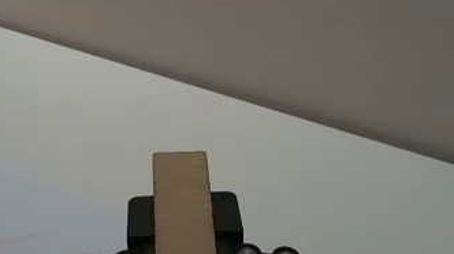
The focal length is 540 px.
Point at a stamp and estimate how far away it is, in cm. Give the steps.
Pixel: (183, 223)
Endpoints: (153, 238), (214, 234)
Apparent span = √((214 − 153)² + (238 − 234)²) = 61 px
True span ≈ 1.7 cm
Distance from the camera = focal length × true span ÷ apparent span = 540 × 1.7 ÷ 61 = 15.0 cm
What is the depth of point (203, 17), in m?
0.427
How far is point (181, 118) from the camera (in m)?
0.405
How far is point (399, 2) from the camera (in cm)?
35.5
